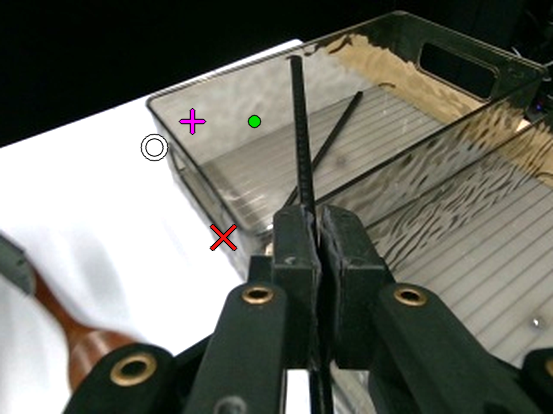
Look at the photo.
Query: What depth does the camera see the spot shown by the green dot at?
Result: The depth is 0.342 metres.
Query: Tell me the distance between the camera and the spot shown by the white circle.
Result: I'd say 0.359 metres.
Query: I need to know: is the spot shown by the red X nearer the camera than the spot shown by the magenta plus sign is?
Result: yes
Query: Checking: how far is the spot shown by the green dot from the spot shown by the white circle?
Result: Approximately 0.101 metres.
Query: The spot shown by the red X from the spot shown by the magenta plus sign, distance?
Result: About 0.115 metres.
